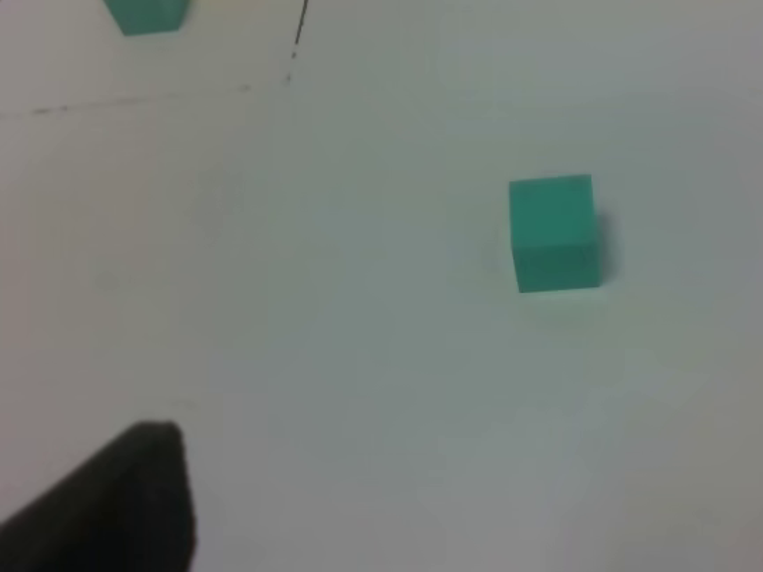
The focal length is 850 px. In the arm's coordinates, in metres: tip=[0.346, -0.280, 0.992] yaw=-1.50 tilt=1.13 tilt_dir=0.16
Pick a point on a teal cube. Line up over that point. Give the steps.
Teal cube: pixel (557, 232)
Where the gripper would land: below the image
Error right in the image ≈ 0.022 m
Error up in the image ≈ 0.202 m
Image right, in the arm's axes = (cos(yaw), sin(yaw)) = (cos(-1.50), sin(-1.50)) = (0.071, -0.997)
Image up, in the arm's axes = (-sin(yaw), cos(yaw)) = (0.997, 0.071)
Move = error right × image right + error up × image up = 0.022 × (0.071, -0.997) + 0.202 × (0.997, 0.071) = (0.203, -0.008) m
New position = tip + move = (0.346, -0.280) + (0.203, -0.008) = (0.549, -0.288) m
Distance to move = √(0.203² + (-0.008)²) = 0.203 m
Lined up already (within 0.02 m)? 0.203 ≥ 0.02, so no
